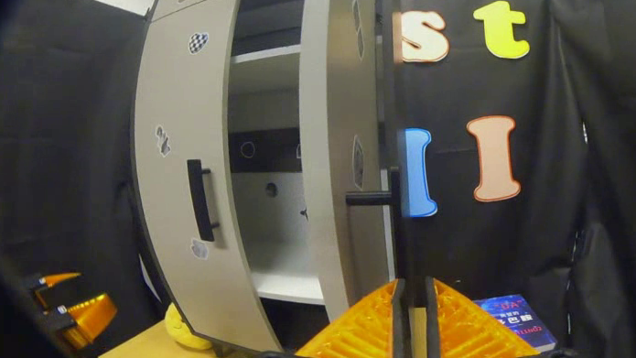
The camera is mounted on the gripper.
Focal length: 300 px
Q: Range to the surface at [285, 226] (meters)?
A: 0.766 meters
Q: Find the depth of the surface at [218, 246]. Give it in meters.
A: 0.508 meters
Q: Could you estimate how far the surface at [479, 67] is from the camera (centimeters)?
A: 79.6 centimeters
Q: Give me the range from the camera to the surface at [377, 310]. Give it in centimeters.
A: 11.4 centimeters
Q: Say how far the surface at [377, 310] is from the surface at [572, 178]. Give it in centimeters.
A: 95.6 centimeters
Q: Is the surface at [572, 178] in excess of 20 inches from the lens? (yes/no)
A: yes
